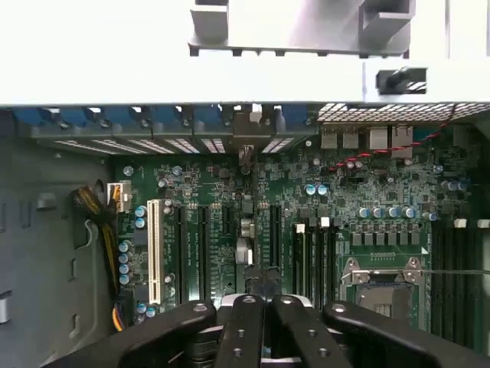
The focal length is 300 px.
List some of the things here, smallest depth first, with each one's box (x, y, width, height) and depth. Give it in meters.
1. white expansion slot: [147, 199, 17, 105]; 0.246 m
2. blue capacitor: [118, 253, 11, 11]; 0.251 m
3. green motherboard: [114, 131, 368, 216]; 0.251 m
4. blue capacitor: [119, 264, 10, 10]; 0.252 m
5. blue capacitor: [118, 240, 13, 12]; 0.252 m
6. blue capacitor: [119, 274, 10, 11]; 0.252 m
7. black memory slot: [270, 205, 12, 61]; 0.252 m
8. blue capacitor: [135, 218, 10, 10]; 0.253 m
9. blue capacitor: [134, 205, 13, 13]; 0.253 m
10. blue capacitor: [136, 303, 11, 11]; 0.253 m
11. blue capacitor: [145, 307, 11, 11]; 0.254 m
12. blue capacitor: [305, 184, 11, 12]; 0.255 m
13. black memory slot: [314, 226, 12, 84]; 0.256 m
14. blue capacitor: [317, 185, 11, 11]; 0.256 m
15. blue capacitor: [358, 208, 12, 11]; 0.256 m
16. blue capacitor: [388, 207, 12, 11]; 0.256 m
17. black memory slot: [198, 206, 13, 95]; 0.257 m
18. black memory slot: [175, 206, 13, 98]; 0.258 m
19. blue capacitor: [402, 207, 13, 12]; 0.258 m
20. black memory slot: [325, 227, 12, 75]; 0.259 m

